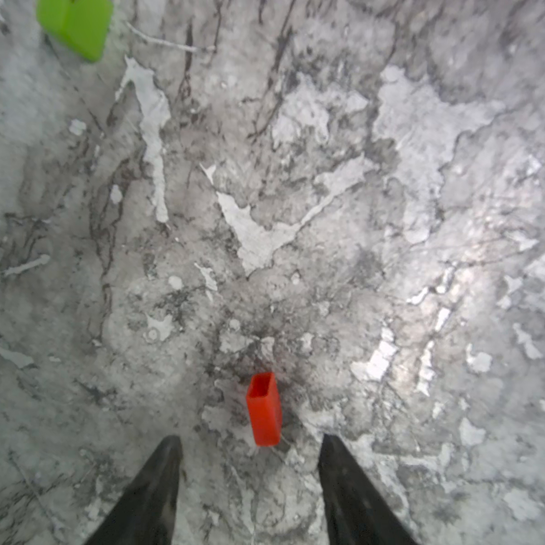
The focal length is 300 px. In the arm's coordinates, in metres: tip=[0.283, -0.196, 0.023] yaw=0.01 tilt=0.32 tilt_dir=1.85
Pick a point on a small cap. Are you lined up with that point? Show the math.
Small cap: at (264, 402)
Going straight down, the gripper lands at: (249, 416)
Gap right in the image ≈ 0.006 m
Gap up in the image ≈ 0.016 m
Image right, in the arm's axes = (cos(yaw), sin(yaw)) = (cos(0.01), sin(0.01)) = (1.000, 0.010)
Image up, in the arm's axes = (-sin(yaw), cos(yaw)) = (-0.010, 1.000)
Move = gap right * image right + gap up * image up = 0.006 * (1.000, 0.010) + 0.016 * (-0.010, 1.000) = (0.006, 0.016) m
Target = tip + move = (0.283, -0.196) + (0.006, 0.016) = (0.289, -0.180) m
Length of the move = sqrt(0.006^2 + 0.016^2) = 0.017 m
Lined up (within 0.02 m)? 0.017 < 0.02, so yes
